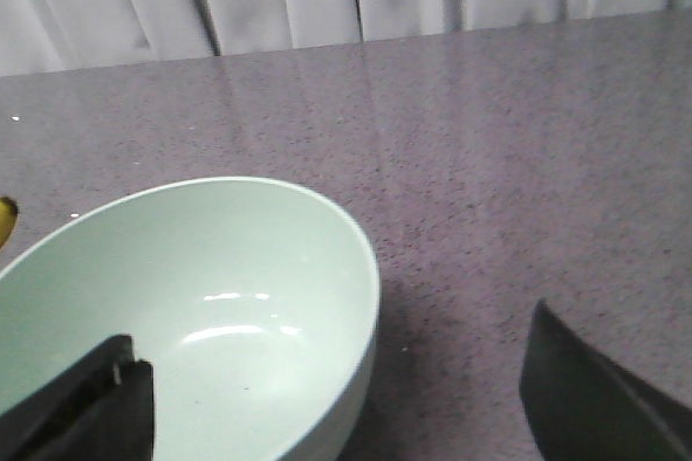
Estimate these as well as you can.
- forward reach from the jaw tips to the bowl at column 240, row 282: 22cm
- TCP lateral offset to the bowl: Left 5cm
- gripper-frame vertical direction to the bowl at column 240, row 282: Down
